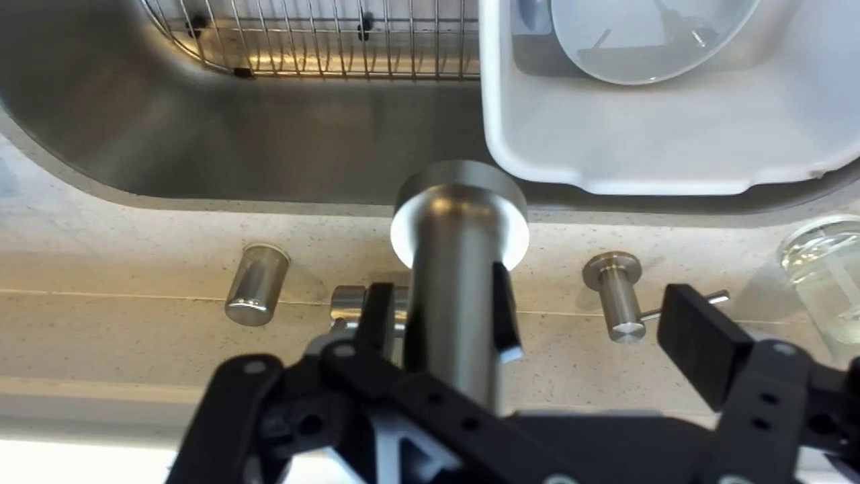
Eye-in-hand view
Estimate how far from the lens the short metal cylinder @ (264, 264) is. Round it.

45 cm or so.

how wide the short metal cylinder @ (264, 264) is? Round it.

It's about 4 cm across.

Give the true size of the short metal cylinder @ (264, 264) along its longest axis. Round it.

Best guess, 8 cm.

